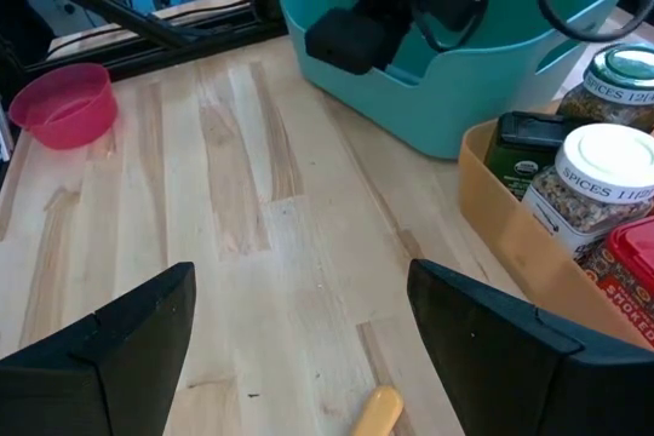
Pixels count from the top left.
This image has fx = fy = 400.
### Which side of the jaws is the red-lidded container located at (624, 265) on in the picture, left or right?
right

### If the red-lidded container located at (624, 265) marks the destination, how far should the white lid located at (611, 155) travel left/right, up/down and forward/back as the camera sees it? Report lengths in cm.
0.6 centimetres right, 5.4 centimetres down, 0.1 centimetres back

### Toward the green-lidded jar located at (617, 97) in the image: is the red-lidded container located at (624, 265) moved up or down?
up

